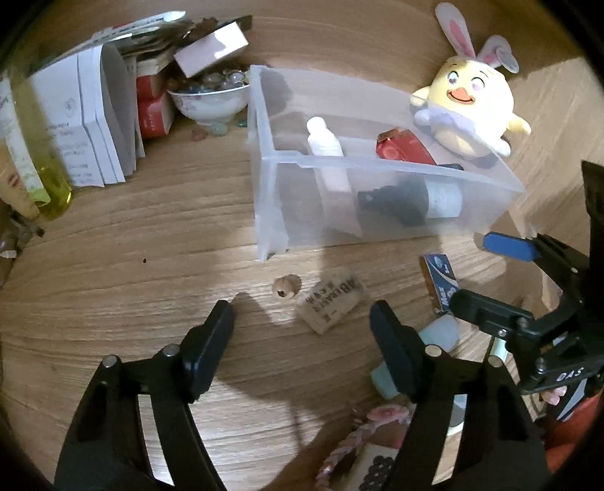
Between the tag at column 334, row 295 and the bowl, the greater distance from the camera belongs to the bowl.
A gripper closing on the tag at column 334, row 295 needs an opening of about twenty-four millimetres.
